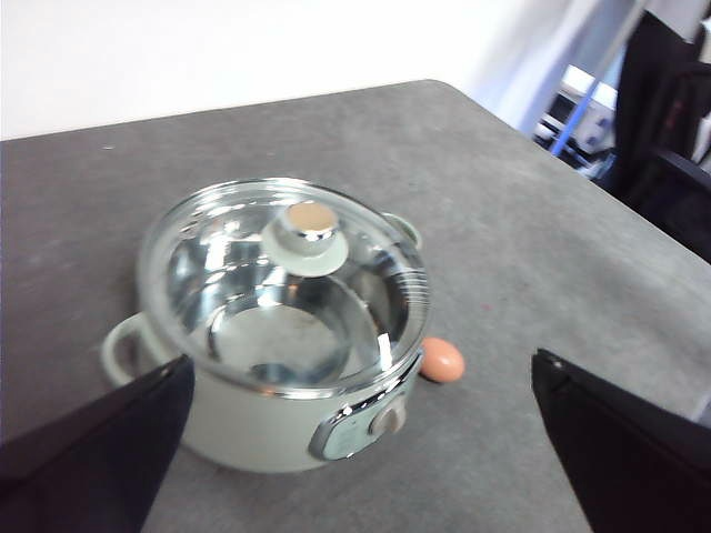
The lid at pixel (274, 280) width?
roughly 23.2 centimeters
